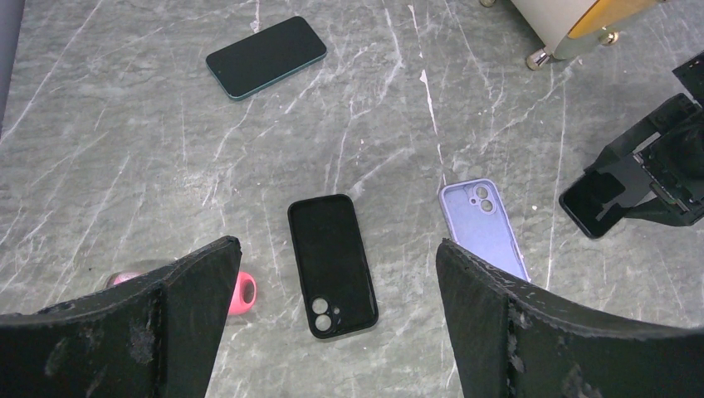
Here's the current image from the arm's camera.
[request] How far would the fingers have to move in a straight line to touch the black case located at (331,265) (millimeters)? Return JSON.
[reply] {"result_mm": 255}
